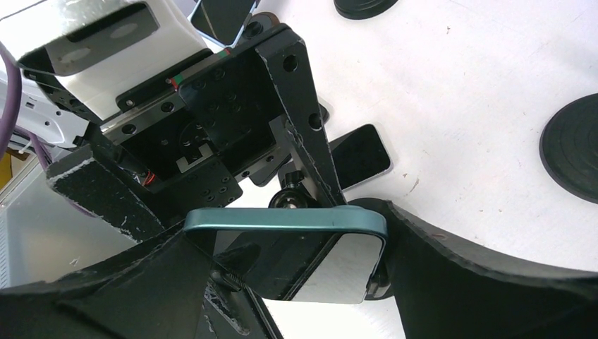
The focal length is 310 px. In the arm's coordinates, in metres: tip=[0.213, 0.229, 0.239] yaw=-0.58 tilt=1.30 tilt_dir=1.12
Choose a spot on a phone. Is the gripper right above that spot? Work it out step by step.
Phone: pixel (282, 220)
Spot straight below the gripper: (383, 259)
Error right in the picture: about 0.010 m (as if seen from straight overhead; perspective puts the point's pixel left of the landing spot)
Error up in the picture: about -0.014 m (as if seen from straight overhead; perspective puts the point's pixel above the landing spot)
Picture right, in the arm's axes = (cos(yaw), sin(yaw)) = (cos(-0.58), sin(-0.58)) = (0.836, -0.548)
Picture up, in the arm's axes = (-sin(yaw), cos(yaw)) = (0.548, 0.836)
Move = error right * picture right + error up * picture up = 0.010 * (0.836, -0.548) + (-0.014) * (0.548, 0.836) = (0.001, -0.017) m
Goal = tip + move = (0.213, 0.229) + (0.001, -0.017) = (0.214, 0.212) m
Length of the move = sqrt(0.001^2 + (-0.017)^2) = 0.017 m
Lined up (within 0.02 m)? 0.017 < 0.02, so yes
